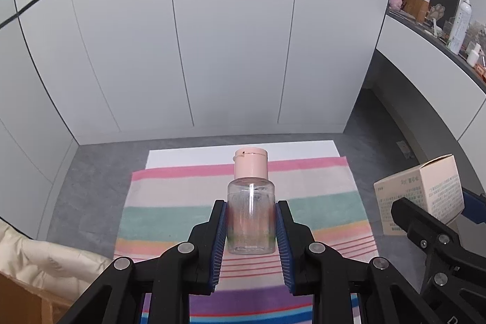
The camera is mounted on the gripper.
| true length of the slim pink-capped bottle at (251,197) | 2.4 inches |
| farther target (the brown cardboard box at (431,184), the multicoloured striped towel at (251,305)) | the multicoloured striped towel |
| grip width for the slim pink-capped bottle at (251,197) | 1.0 inches |
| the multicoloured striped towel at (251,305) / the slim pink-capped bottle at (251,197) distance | 13.6 inches |
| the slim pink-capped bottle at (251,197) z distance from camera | 4.4 inches |
